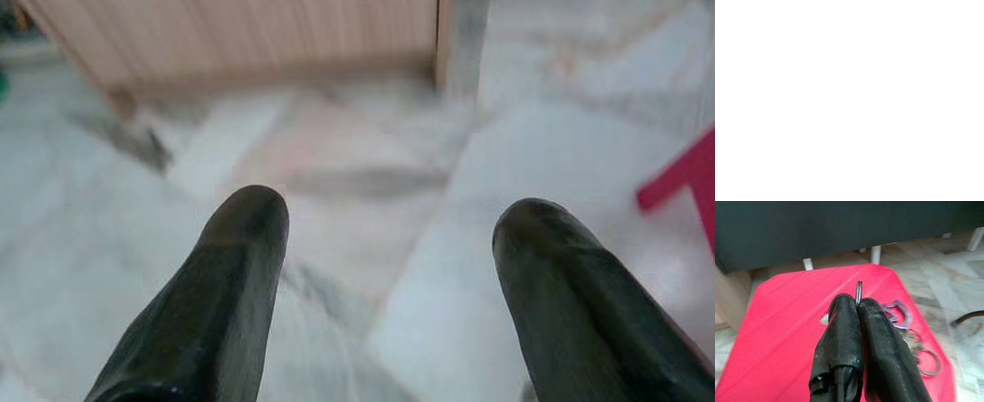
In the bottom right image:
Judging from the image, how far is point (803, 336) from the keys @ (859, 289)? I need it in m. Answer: About 0.146 metres apart.
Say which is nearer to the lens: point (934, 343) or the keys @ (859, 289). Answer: The keys @ (859, 289) is closer to the camera.
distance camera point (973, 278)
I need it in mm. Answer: I'd say 986 millimetres.
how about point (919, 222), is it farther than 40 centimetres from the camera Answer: yes
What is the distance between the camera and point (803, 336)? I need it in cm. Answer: Maybe 22.2 centimetres.
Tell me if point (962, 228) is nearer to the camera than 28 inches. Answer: no
